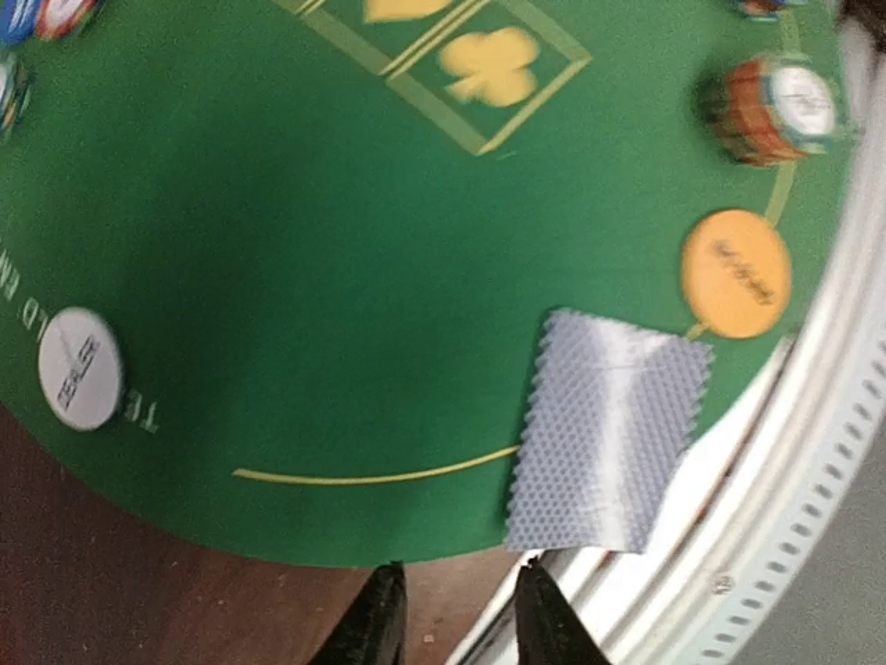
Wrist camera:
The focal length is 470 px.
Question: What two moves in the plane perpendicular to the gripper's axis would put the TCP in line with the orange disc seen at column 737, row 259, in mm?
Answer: In the gripper's own frame, pointing the fingers straight at the orange disc seen at column 737, row 259 calls for a shift of 102 mm to the right and 53 mm up.

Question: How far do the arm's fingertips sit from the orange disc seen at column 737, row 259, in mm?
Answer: The orange disc seen at column 737, row 259 is 145 mm away.

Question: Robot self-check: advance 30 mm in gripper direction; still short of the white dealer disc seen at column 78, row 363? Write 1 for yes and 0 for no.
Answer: 1

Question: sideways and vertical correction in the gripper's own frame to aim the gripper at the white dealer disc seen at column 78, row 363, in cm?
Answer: Move 15.0 cm to the left and 2.1 cm up.

